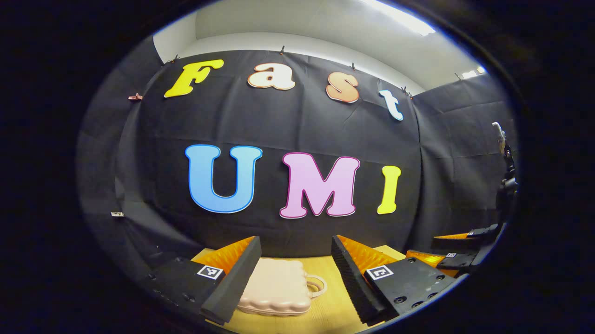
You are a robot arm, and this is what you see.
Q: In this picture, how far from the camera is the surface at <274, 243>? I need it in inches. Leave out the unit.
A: 24.1
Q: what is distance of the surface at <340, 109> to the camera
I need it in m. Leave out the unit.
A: 0.685
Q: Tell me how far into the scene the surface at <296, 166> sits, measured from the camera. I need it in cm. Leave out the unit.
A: 60.2
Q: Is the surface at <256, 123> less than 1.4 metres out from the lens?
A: Yes
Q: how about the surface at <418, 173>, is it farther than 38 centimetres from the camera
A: Yes
